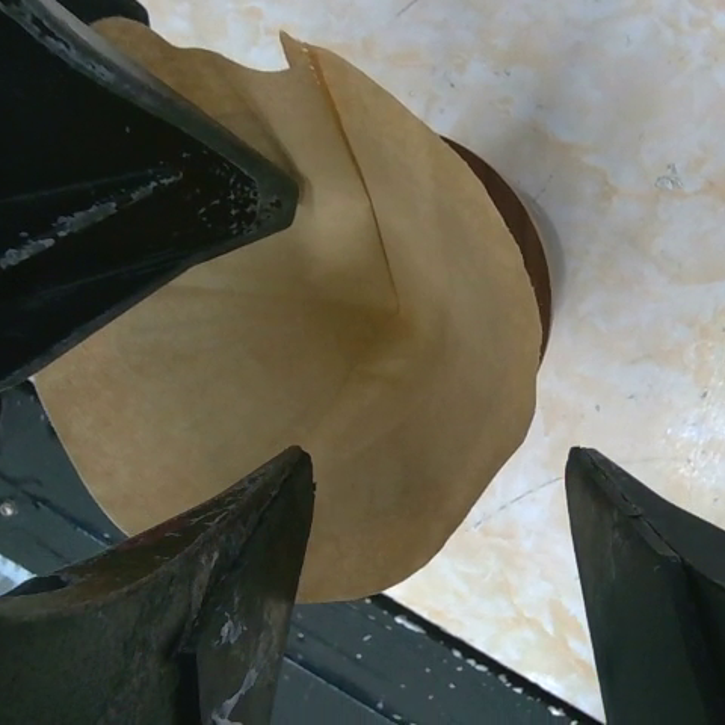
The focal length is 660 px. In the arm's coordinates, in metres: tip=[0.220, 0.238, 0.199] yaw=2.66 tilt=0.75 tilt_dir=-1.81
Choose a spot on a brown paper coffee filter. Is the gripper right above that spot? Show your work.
Brown paper coffee filter: at (340, 340)
Spot straight below the gripper: (529, 355)
Error right in the picture ≈ -0.030 m
Error up in the picture ≈ 0.024 m
Picture right, in the arm's axes = (cos(yaw), sin(yaw)) = (cos(2.66), sin(2.66)) = (-0.886, 0.463)
Picture up, in the arm's axes = (-sin(yaw), cos(yaw)) = (-0.463, -0.886)
Move = error right · picture right + error up · picture up = -0.030 · (-0.886, 0.463) + 0.024 · (-0.463, -0.886) = (0.015, -0.035) m
Target = tip + move = (0.220, 0.238) + (0.015, -0.035) = (0.235, 0.203) m
Distance to move = √(0.015² + (-0.035)²) = 0.038 m
Lined up (within 0.02 m)? 0.038 ≥ 0.02, so no
